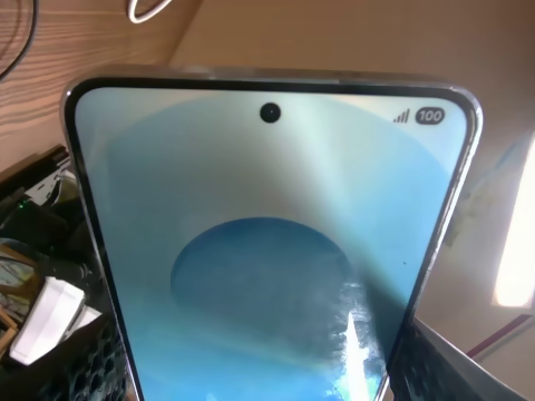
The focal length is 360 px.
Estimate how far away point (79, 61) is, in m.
0.431
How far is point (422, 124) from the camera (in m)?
0.062
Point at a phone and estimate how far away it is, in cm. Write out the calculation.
Pixel: (271, 178)
Edges: (93, 234), (441, 234)
Apparent span = 441 - 93 = 348 px
Real span ~ 7.2 cm
Depth = focal length * real span / apparent span = 360 * 7.2 / 348 = 7.4 cm
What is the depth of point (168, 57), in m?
0.814
